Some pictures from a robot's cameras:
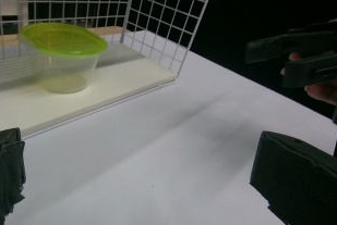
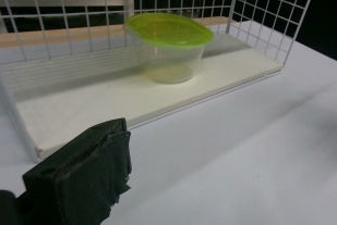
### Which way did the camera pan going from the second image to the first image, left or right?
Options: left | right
right

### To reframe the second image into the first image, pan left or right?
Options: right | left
right

